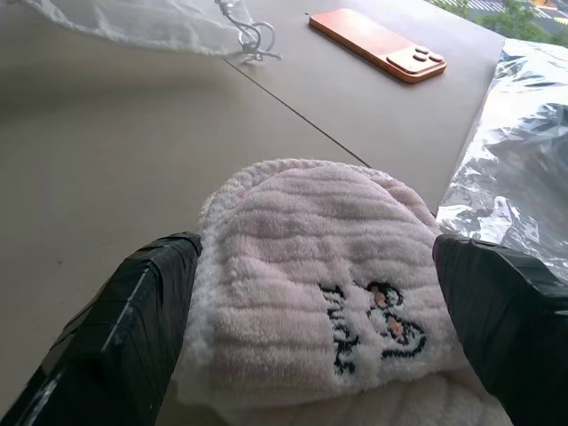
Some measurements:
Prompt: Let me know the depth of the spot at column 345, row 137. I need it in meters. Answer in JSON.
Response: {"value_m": 0.269}

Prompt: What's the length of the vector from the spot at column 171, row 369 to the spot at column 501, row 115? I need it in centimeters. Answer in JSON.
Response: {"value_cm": 31.5}

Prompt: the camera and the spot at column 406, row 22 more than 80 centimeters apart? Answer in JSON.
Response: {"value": false}

